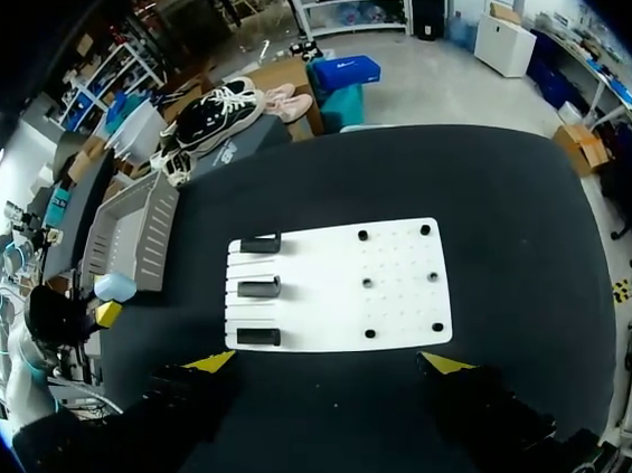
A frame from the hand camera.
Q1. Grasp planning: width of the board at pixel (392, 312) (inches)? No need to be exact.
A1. 6 in

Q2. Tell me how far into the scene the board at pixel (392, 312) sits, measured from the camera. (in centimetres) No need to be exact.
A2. 27 cm

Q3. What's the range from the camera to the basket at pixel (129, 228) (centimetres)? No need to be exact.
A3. 44 cm

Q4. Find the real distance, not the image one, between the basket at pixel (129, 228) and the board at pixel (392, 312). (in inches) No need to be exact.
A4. 25 in

